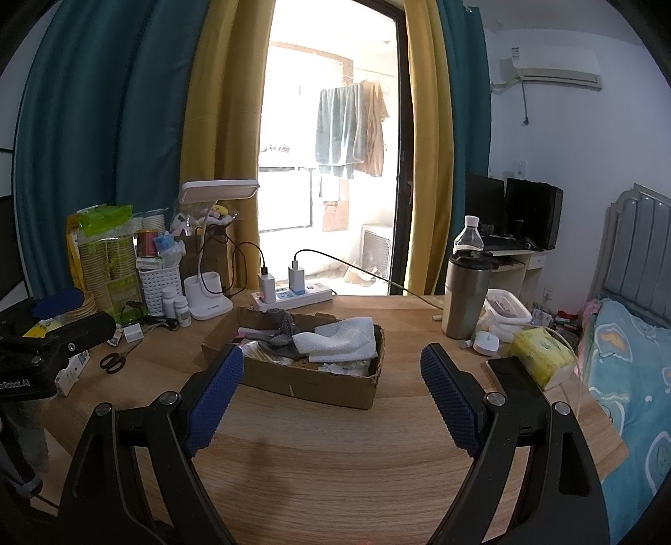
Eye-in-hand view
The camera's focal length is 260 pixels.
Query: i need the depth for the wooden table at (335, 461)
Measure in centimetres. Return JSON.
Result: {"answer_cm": 24.0}
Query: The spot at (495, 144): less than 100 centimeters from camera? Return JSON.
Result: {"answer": false}
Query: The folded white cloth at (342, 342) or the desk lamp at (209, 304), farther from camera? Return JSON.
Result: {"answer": "desk lamp"}
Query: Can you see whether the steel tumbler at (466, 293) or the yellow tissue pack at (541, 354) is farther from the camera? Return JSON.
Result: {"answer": "steel tumbler"}
